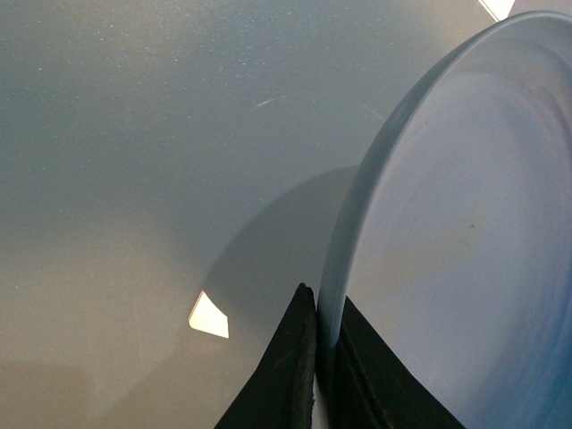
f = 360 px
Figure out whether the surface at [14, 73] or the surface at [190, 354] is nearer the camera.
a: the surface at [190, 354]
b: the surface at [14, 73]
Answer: b: the surface at [14, 73]
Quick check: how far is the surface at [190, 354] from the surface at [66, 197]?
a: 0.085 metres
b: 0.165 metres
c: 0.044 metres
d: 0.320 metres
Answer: a: 0.085 metres
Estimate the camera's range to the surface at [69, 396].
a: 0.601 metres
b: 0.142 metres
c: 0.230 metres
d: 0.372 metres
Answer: b: 0.142 metres
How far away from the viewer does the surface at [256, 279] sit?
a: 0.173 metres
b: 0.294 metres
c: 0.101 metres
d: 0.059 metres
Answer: a: 0.173 metres
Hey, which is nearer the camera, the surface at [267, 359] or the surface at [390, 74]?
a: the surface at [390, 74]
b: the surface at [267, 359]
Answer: b: the surface at [267, 359]
